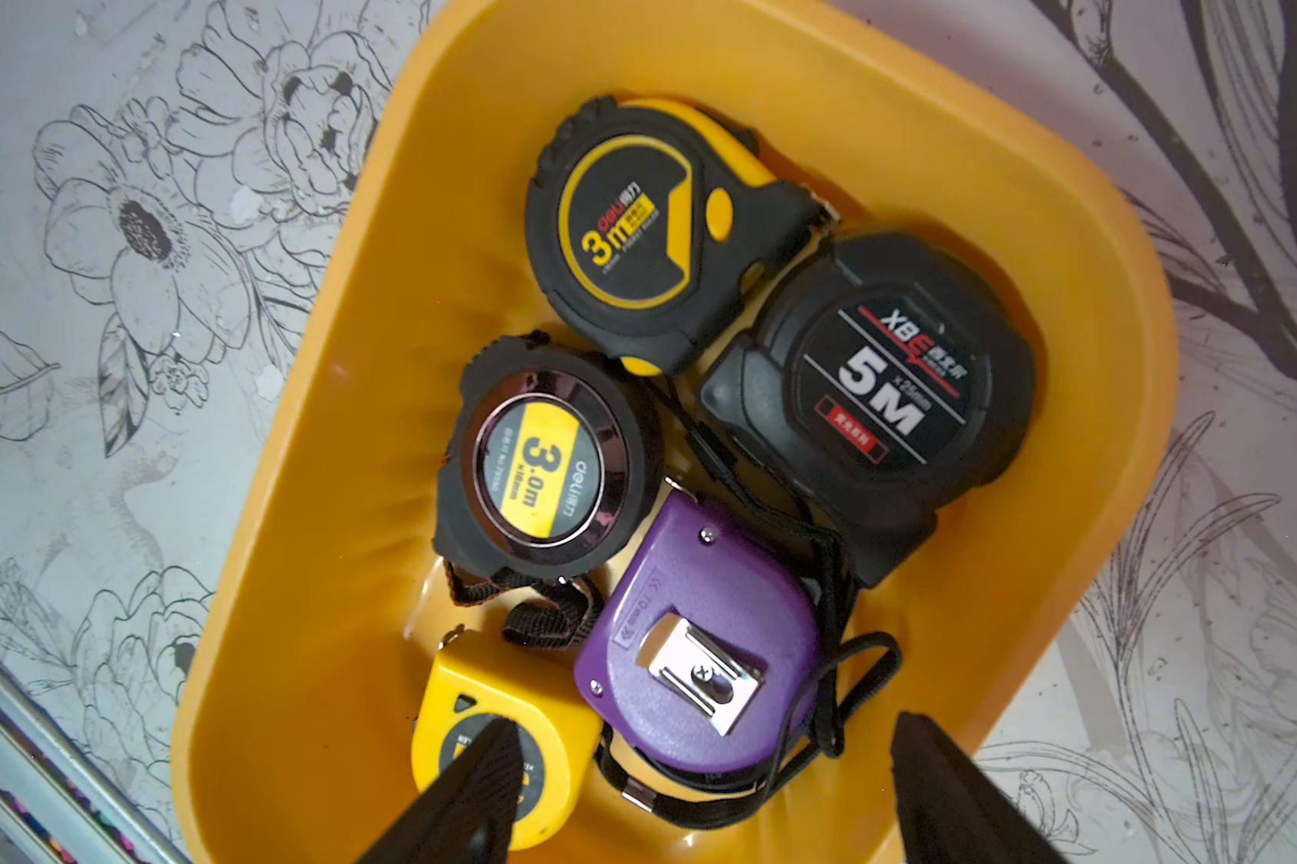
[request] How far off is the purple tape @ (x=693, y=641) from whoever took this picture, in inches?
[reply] Looks like 5.6 in.
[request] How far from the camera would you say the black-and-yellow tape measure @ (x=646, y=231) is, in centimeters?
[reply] Maybe 12.8 cm.
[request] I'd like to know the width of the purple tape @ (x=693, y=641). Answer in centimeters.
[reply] Approximately 5.6 cm.
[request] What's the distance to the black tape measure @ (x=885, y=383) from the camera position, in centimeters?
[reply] I'd say 12.1 cm.
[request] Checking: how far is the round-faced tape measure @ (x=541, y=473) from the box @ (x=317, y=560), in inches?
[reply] About 2.7 in.
